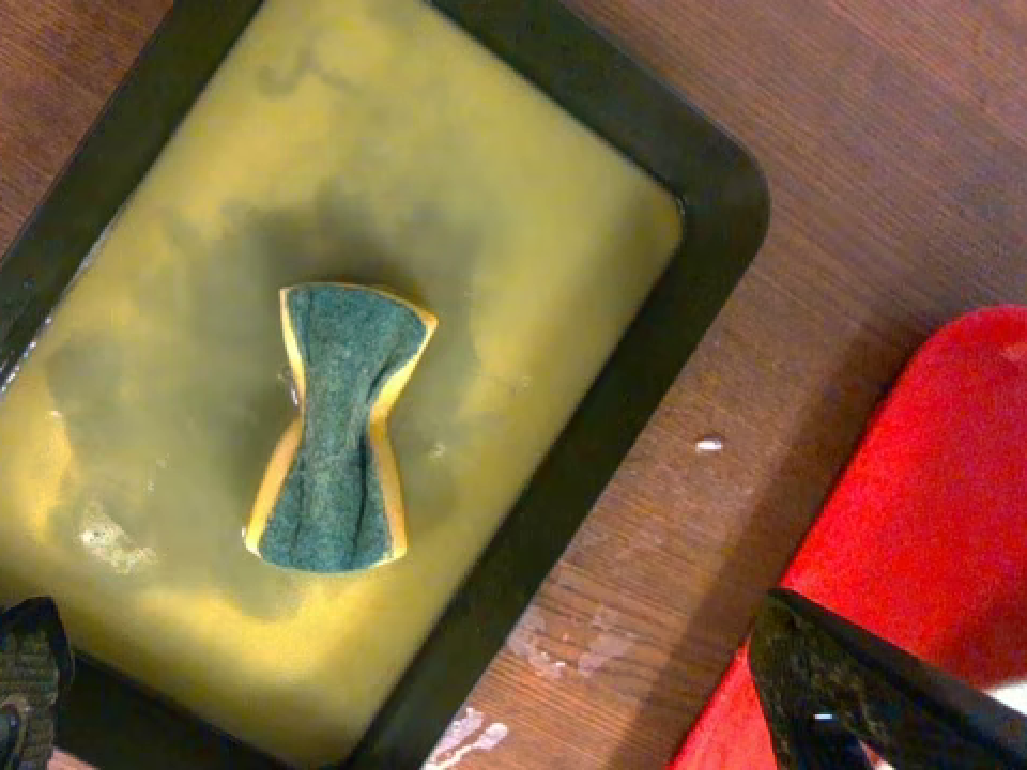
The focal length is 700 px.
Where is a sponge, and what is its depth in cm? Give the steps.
Pixel: (324, 527)
Opposite edges: (320, 572), (363, 287)
Apparent size = √((363 - 320)² + (572 - 287)²) = 288 px
Physical size ≈ 8.9 cm
Depth = focal length × physical size / apparent size = 700 × 8.9 / 288 = 21.6 cm
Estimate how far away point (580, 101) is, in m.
0.245
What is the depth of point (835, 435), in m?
0.283
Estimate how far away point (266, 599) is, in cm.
24.7
